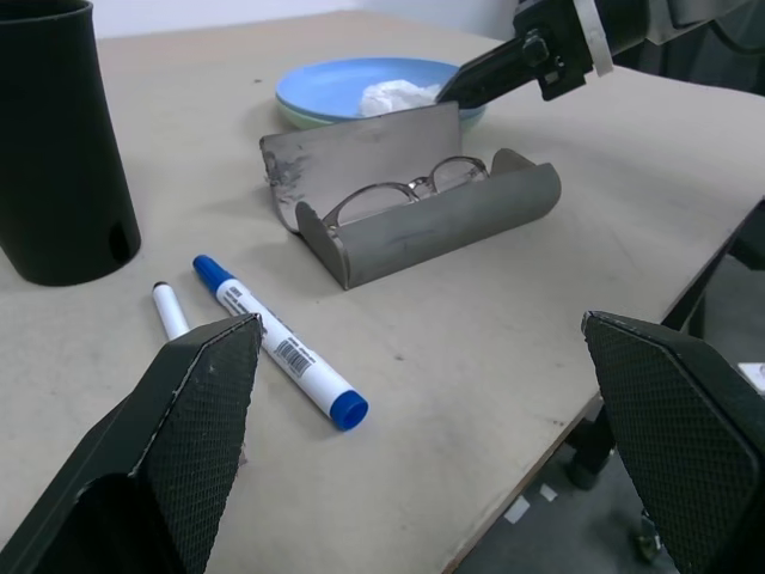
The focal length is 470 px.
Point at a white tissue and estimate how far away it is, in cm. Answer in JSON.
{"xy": [397, 95], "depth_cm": 36.7}
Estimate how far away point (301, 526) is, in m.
0.14
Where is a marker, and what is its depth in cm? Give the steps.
Pixel: (319, 382)
Opposite edges: (267, 350), (288, 329)
Apparent span = sqrt((288 - 267)^2 + (350 - 329)^2) = 30 px
True span ≈ 1.2 cm
Depth = focal length * true span / apparent span = 470 * 1.2 / 30 = 18.8 cm
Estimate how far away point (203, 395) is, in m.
0.07
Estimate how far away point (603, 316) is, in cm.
9.6
